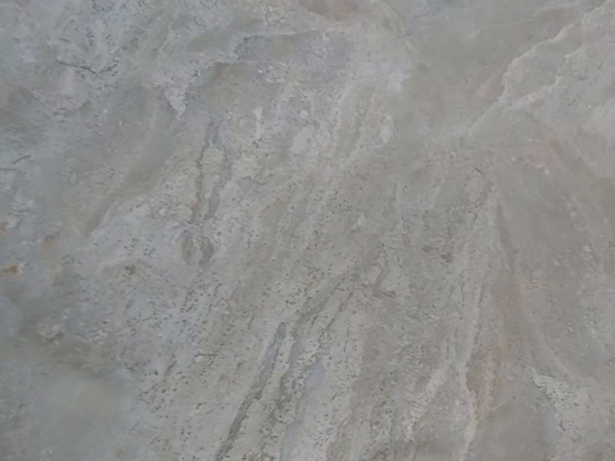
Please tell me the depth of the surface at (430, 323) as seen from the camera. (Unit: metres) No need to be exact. It's 0.34 m away.
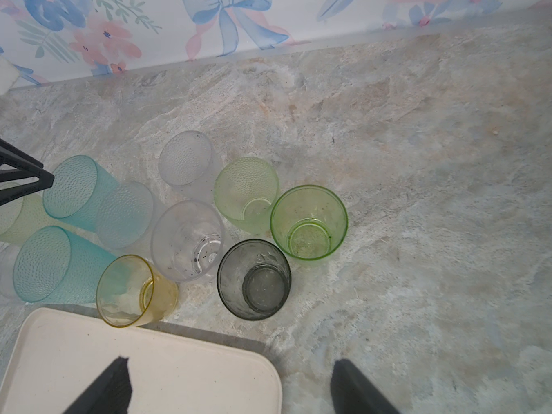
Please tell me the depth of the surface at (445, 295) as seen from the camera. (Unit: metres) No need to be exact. It's 0.31 m away.
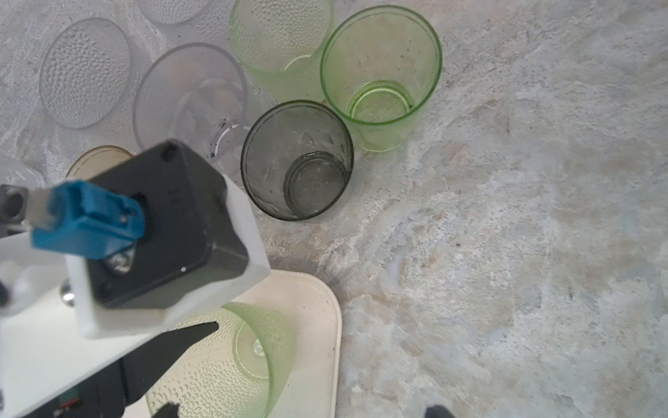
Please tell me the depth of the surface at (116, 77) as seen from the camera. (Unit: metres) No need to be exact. It's 0.23 m away.
